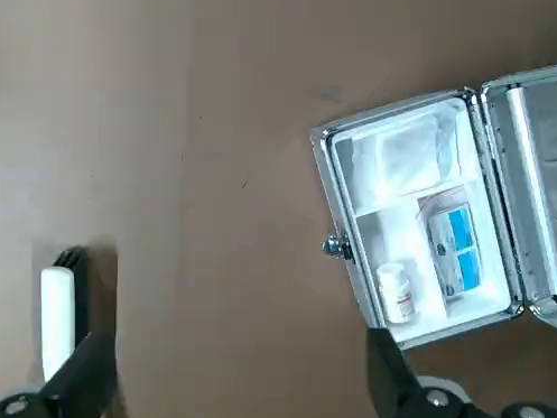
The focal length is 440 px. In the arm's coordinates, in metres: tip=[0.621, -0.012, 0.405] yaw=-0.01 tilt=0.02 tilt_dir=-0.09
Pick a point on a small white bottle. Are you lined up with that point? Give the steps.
Small white bottle: pixel (395, 286)
Going straight down, the gripper lands at: (256, 187)
Offset right in the image ≈ 0.148 m
Offset up in the image ≈ -0.095 m
Image right, in the arm's axes = (cos(yaw), sin(yaw)) = (cos(-0.01), sin(-0.01)) = (1.000, -0.010)
Image up, in the arm's axes = (-sin(yaw), cos(yaw)) = (0.010, 1.000)
Move = offset right × image right + offset up × image up = 0.148 × (1.000, -0.010) + (-0.095) × (0.010, 1.000) = (0.147, -0.096) m
Target = tip + move = (0.621, -0.012) + (0.147, -0.096) = (0.768, -0.108) m
Length of the move = √(0.147² + (-0.096)²) = 0.176 m
Lined up (within 0.02 m)? 0.176 ≥ 0.02, so no
